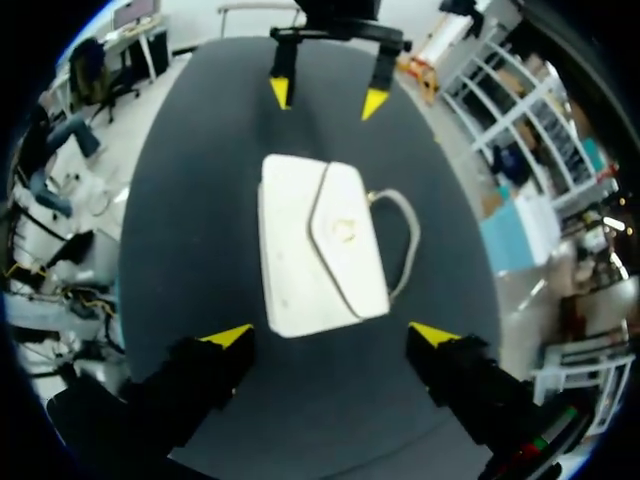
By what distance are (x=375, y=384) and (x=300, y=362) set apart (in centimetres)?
11.2

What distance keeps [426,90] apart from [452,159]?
1405 millimetres

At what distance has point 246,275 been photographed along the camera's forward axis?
0.242m

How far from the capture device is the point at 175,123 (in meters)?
0.266

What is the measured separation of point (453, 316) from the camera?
0.320m

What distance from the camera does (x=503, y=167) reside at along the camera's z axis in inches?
74.72

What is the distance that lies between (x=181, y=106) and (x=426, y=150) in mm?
564

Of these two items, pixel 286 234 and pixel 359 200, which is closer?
pixel 286 234

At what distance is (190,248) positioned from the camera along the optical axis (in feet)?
0.748

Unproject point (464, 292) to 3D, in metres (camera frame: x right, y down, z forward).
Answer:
(0.258, 0.085, 0.344)

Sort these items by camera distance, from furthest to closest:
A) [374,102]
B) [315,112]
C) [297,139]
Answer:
[315,112], [297,139], [374,102]

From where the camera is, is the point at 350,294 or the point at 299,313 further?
the point at 350,294

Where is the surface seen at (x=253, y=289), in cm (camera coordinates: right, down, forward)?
(-9.2, 4.9, 24.1)

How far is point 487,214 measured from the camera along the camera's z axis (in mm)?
1696

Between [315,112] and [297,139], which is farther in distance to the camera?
[315,112]

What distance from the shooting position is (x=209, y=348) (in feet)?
0.217

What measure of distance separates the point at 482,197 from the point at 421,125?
6.376ft

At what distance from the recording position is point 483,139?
1.985 meters

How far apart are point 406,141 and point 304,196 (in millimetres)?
338

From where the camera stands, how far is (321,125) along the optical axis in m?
0.357

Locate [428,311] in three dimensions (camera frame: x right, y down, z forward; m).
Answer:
(0.158, 0.101, 0.306)

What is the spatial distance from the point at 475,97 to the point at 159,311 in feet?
14.098

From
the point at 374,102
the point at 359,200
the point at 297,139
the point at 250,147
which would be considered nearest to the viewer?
the point at 374,102
